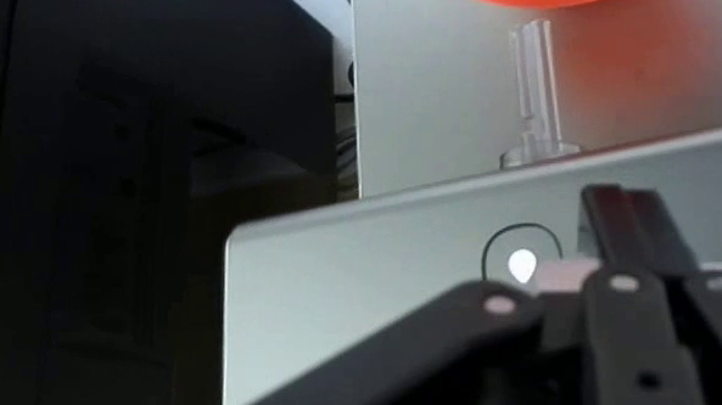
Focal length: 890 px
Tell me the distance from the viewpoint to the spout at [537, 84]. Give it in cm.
26.8 cm.

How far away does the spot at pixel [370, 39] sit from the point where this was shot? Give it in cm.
37.7 cm.

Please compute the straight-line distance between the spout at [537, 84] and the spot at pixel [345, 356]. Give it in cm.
17.6 cm.

